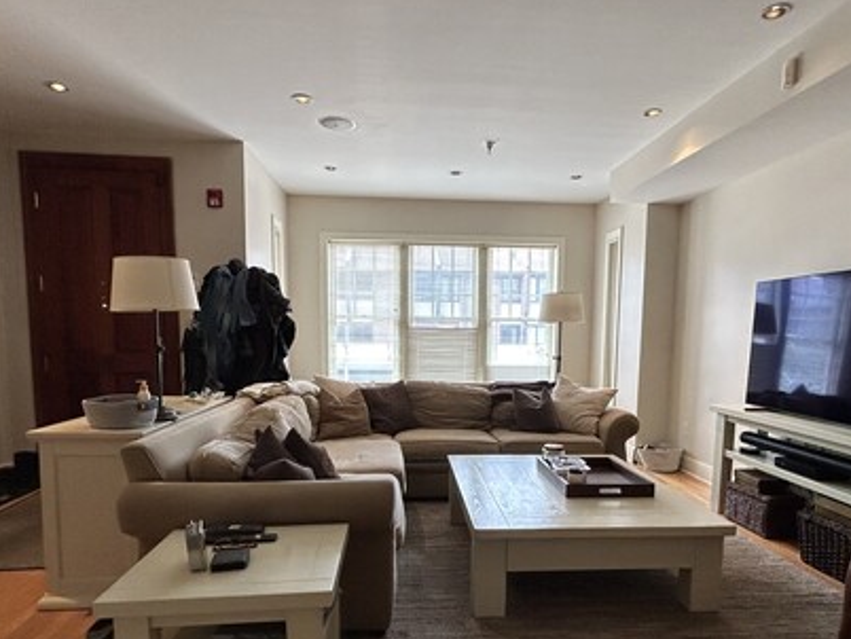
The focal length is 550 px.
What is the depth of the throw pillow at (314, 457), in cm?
229.1
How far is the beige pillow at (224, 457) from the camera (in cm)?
207.8
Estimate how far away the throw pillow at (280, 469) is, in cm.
207.1
